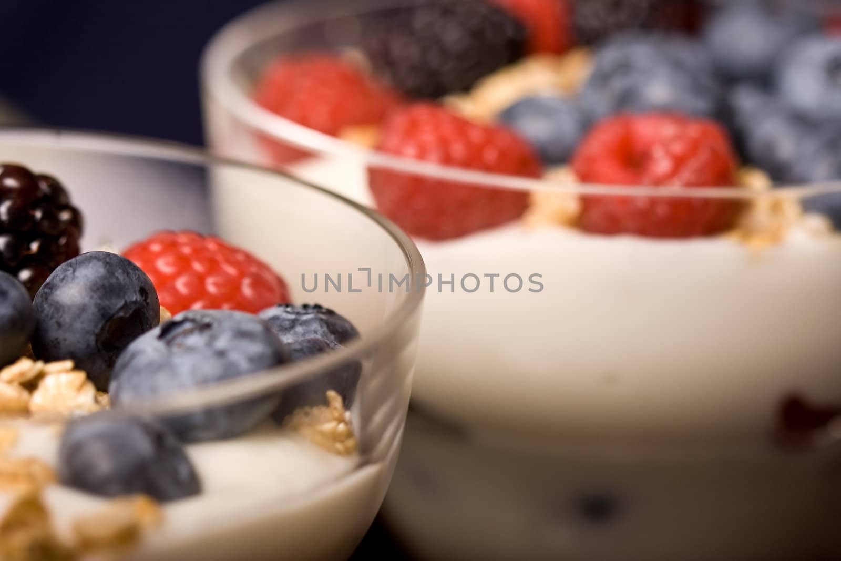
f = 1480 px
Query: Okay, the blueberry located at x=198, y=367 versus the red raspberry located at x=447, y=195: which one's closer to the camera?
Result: the blueberry
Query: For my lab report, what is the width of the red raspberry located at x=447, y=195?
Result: approximately 1.7 cm
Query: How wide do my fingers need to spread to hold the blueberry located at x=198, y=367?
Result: approximately 1.5 cm
